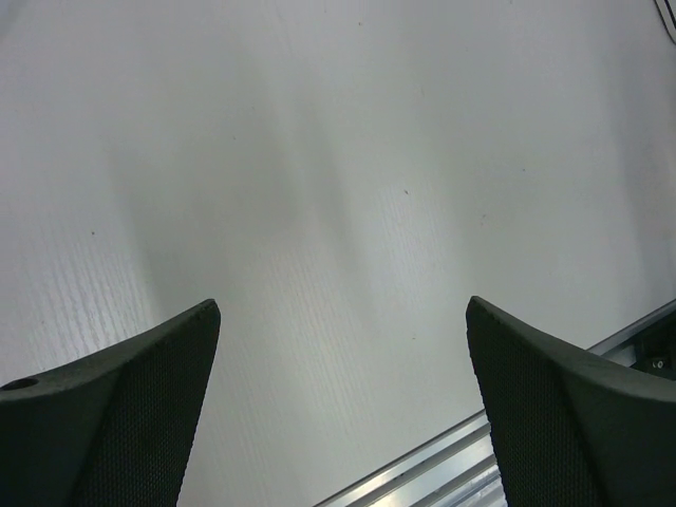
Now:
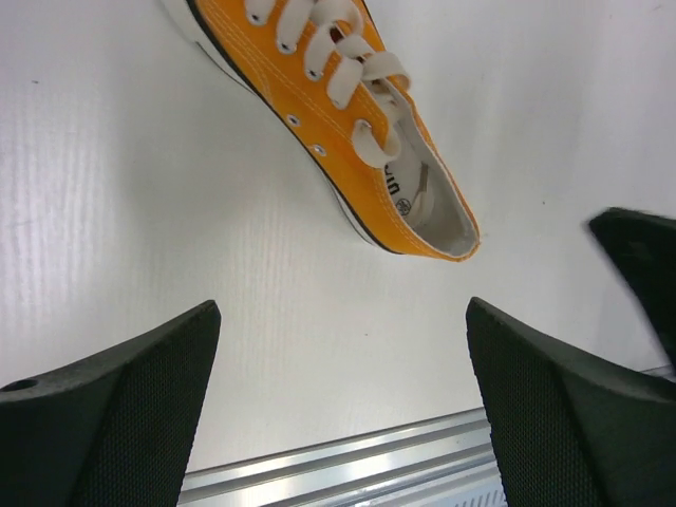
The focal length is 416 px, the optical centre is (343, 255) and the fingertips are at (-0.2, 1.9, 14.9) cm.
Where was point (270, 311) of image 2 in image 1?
[324, 344]
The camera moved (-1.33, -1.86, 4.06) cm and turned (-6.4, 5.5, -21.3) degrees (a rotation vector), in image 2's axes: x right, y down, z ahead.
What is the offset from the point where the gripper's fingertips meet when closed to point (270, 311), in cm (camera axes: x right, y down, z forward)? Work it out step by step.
In image 1: (324, 344)
Lens distortion: small
Corrected for the turn = (324, 344) rotated by (6.4, -5.5, 21.3) degrees = (263, 278)
Shift in y = 278 - 311 = -33 px
Pixels from centre = 278 - 255 = 23 px
Depth = (focal length * move down - pixels from centre * move ahead) / shift = (416 * (-1.86) - 23 * 4.06) / (-33) = (-773.76 - 93.38) / (-33) = -867.14 / (-33) = 26.3 cm
Right of the camera = (x - centre x) * depth / focal length = (270 - 343) * 26.3 / 416 = -4.6 cm
Down from the camera = (y - centre y) * depth / focal length = (311 - 255) * 26.3 / 416 = 3.5 cm
Offset = (right, down, depth) - fingertips = (-4.6, 3.5, 26.3) - (-0.2, 1.9, 14.9) = (-4.4, 1.6, 11.4) cm
If I closed now, would that point be between the fingertips? no
